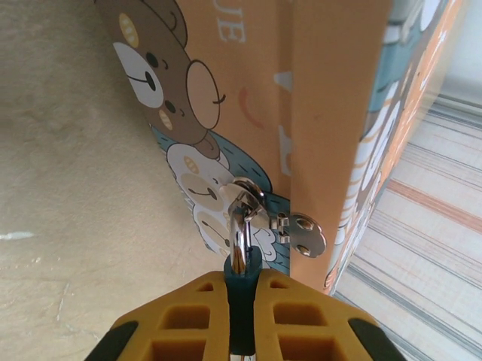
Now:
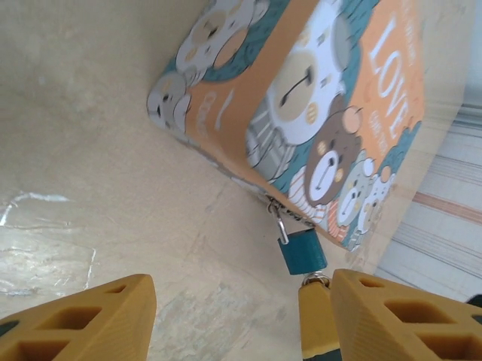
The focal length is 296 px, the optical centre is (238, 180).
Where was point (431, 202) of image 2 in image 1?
[396, 188]
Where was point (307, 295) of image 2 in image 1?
moved
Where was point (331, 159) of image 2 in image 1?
moved
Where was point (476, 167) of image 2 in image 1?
[441, 157]
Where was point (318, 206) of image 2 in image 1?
moved
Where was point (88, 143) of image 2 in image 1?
[62, 167]
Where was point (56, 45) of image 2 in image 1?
[18, 44]
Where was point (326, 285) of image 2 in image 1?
moved
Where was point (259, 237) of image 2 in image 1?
hidden
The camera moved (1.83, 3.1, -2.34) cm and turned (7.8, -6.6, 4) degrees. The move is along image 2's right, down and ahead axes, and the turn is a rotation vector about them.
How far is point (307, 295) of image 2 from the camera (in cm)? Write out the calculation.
In image 1: it moved, so can't triangulate
Depth ~ 18.2 cm
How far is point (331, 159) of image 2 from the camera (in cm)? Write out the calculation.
In image 1: it moved, so can't triangulate
Depth ~ 14.7 cm
